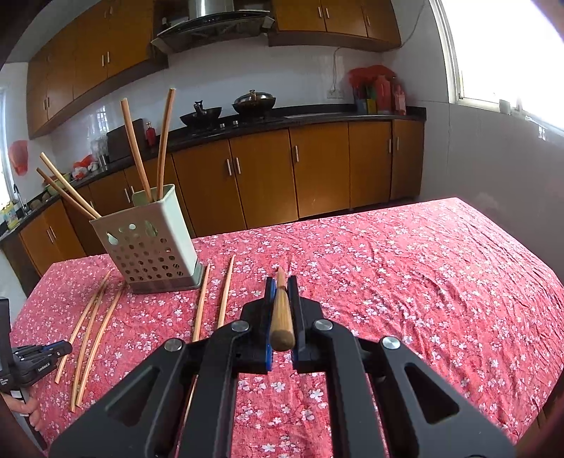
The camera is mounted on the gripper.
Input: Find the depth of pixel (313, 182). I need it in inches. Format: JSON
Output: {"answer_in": 58.2}
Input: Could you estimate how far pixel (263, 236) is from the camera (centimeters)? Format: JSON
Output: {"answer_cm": 39.7}
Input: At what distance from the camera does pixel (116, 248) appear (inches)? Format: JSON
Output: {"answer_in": 9.5}
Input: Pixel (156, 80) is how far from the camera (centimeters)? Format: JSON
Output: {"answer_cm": 133.1}
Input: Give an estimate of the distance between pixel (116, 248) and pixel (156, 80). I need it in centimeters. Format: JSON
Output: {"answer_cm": 191.0}
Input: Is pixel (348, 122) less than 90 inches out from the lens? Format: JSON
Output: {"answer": true}
